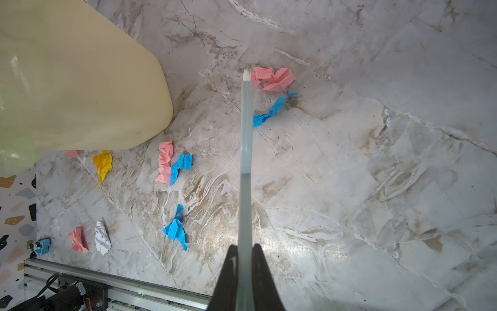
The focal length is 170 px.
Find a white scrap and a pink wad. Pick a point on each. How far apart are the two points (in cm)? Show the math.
White scrap: pixel (102, 242), depth ≈ 43.9 cm
Pink wad: pixel (163, 178), depth ≈ 37.6 cm
Gap in the image plane ≈ 24.2 cm
Depth gap = 43.9 − 37.6 = 6.3 cm
Straight-line distance = √(gap in the image plane² + depth gap²) = √(24.2² + 6.3²) = 25.0 cm
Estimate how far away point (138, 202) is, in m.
0.415
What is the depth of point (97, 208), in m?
0.465
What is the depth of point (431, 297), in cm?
22.9
